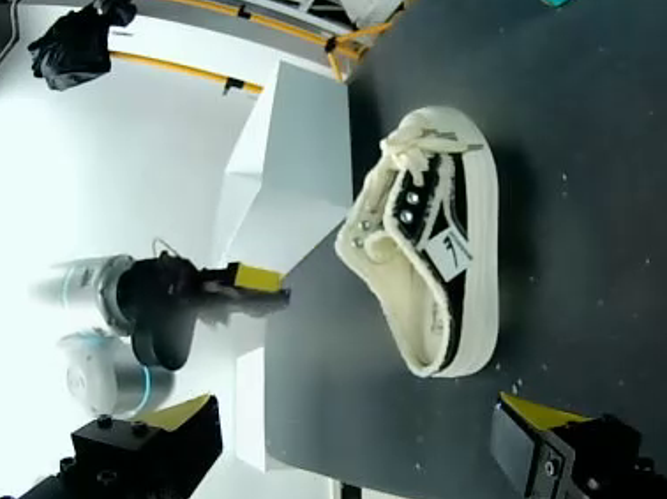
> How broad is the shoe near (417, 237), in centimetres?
Approx. 13.5 cm.
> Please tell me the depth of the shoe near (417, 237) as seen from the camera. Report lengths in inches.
Approx. 10.6 in.
